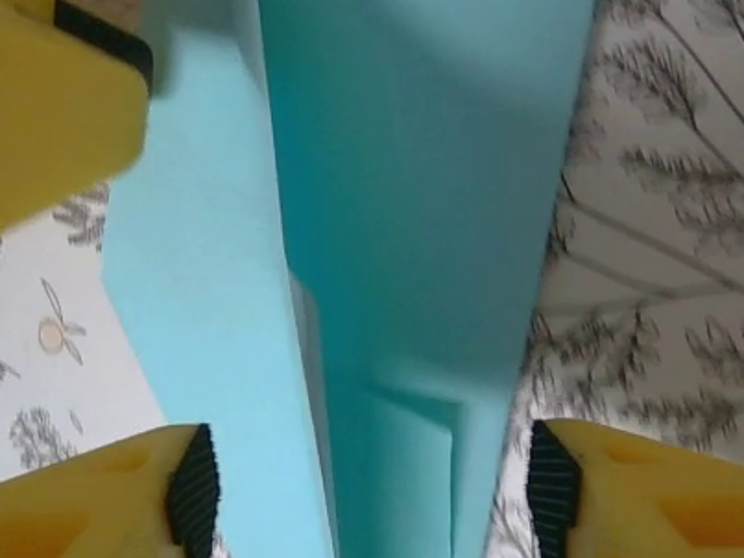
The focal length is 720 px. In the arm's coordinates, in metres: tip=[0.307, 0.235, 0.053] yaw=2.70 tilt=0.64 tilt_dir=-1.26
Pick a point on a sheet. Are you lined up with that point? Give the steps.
Sheet: pixel (743, 305)
Spot straight below the gripper: (471, 381)
Gap right in the image ≈ 0.044 m
Gap up in the image ≈ 0.016 m
Image right, in the arm's axes = (cos(yaw), sin(yaw)) = (cos(2.70), sin(2.70)) = (-0.904, 0.427)
Image up, in the arm's axes = (-sin(yaw), cos(yaw)) = (-0.427, -0.904)
Move = gap right · image right + gap up · image up = 0.044 · (-0.904, 0.427) + 0.016 · (-0.427, -0.904) = (-0.047, 0.004) m
New position = tip + move = (0.307, 0.235) + (-0.047, 0.004) = (0.260, 0.239) m
Length of the move = √((-0.047)² + 0.004²) = 0.047 m
Lined up (within 0.02 m)? 0.047 ≥ 0.02, so no
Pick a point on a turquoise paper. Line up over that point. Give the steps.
Turquoise paper: pixel (416, 15)
Spot straight below the gripper: (471, 381)
Gap right in the image ≈ -0.008 m
Gap up in the image ≈ 0.067 m
Image right, in the arm's axes = (cos(yaw), sin(yaw)) = (cos(2.70), sin(2.70)) = (-0.904, 0.427)
Image up, in the arm's axes = (-sin(yaw), cos(yaw)) = (-0.427, -0.904)
Move = gap right · image right + gap up · image up = -0.008 · (-0.904, 0.427) + 0.067 · (-0.427, -0.904) = (-0.021, -0.064) m
New position = tip + move = (0.307, 0.235) + (-0.021, -0.064) = (0.286, 0.171) m
Length of the move = √((-0.021)² + (-0.064)²) = 0.067 m
Lined up before moving (within 0.02 m)? 0.067 ≥ 0.02, so no
